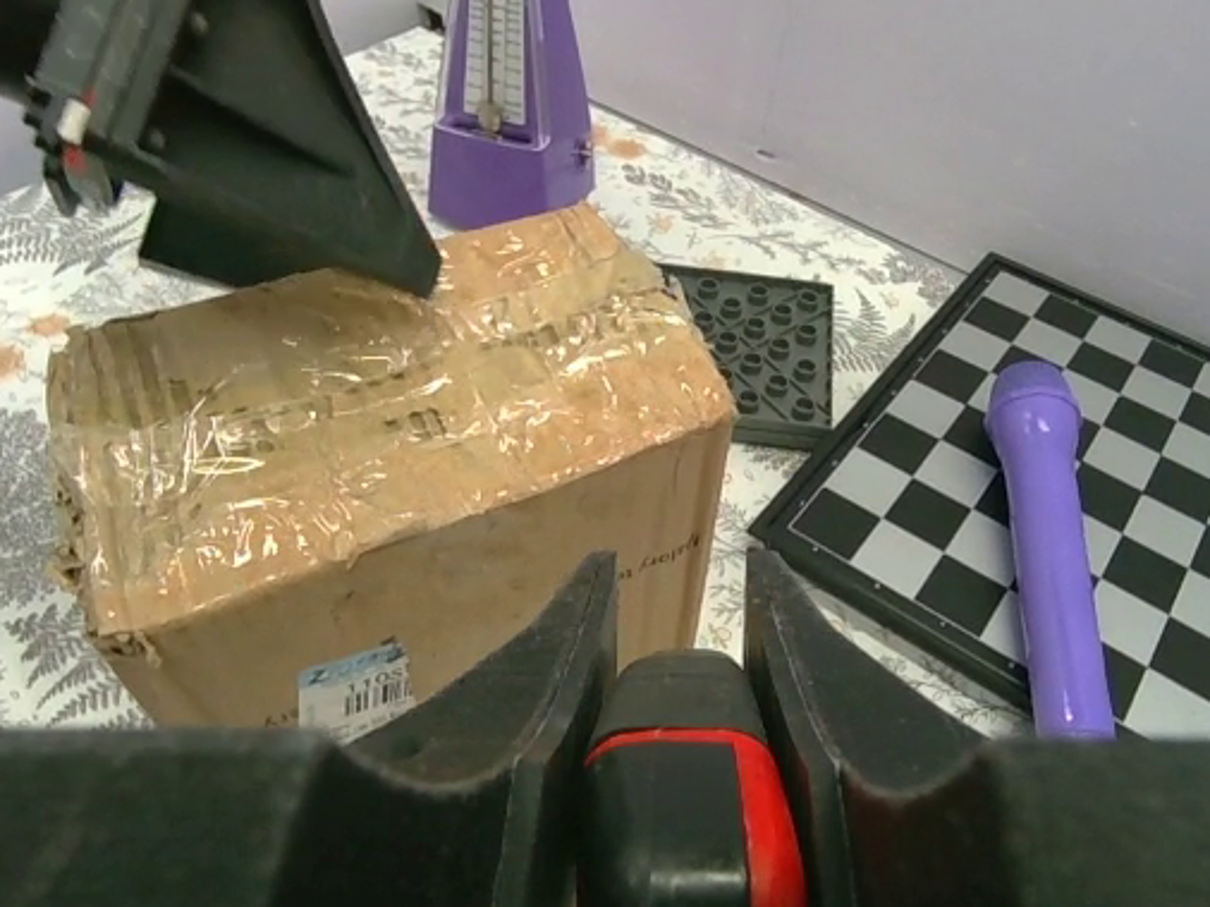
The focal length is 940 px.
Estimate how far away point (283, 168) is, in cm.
23.1
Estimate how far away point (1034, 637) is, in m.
0.421
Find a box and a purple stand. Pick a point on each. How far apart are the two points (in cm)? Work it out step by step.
Box: at (328, 477), depth ≈ 22.8 cm
Purple stand: at (1036, 415), depth ≈ 48.5 cm
Gap in the image plane ≈ 26.7 cm
Depth gap = 48.5 − 22.8 = 25.7 cm
Total distance = √(gap in the image plane² + depth gap²) = √(26.7² + 25.7²) = 37.1 cm
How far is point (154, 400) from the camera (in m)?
0.238
